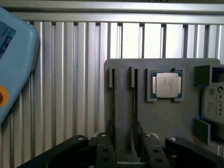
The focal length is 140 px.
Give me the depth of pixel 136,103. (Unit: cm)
Looks like 23.1 cm.
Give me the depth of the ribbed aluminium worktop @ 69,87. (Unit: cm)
Looks like 25.6 cm.
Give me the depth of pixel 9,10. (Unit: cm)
Looks like 25.4 cm.
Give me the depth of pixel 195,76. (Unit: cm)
Looks like 24.4 cm.
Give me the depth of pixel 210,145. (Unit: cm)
Looks like 25.3 cm.
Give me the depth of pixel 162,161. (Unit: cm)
Looks like 7.3 cm.
